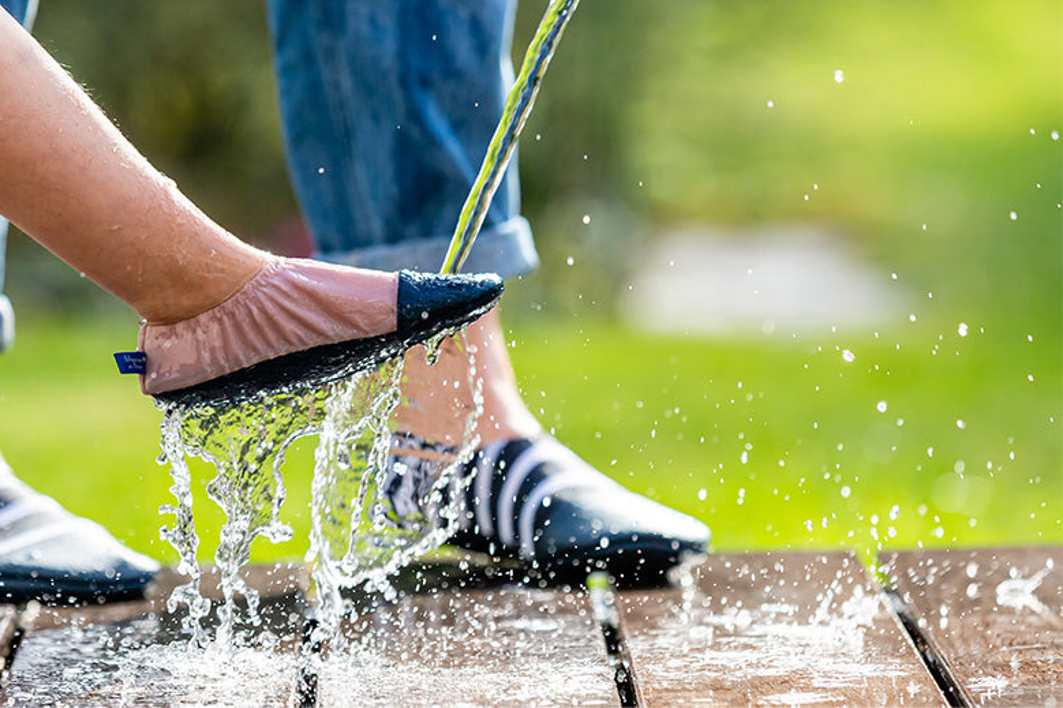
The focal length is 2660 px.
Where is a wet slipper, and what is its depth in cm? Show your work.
Location: (302, 330)
Opposite edges: (122, 371), (501, 284)
Size in the image = √((501 - 122)² + (371 - 284)²) = 389 px
Real size ≈ 21.7 cm
Distance from the camera = focal length · real size / size in the image = 2660 · 21.7 / 389 = 148.4 cm
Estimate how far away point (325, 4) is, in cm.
183.5
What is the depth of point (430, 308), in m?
1.462
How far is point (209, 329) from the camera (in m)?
1.488
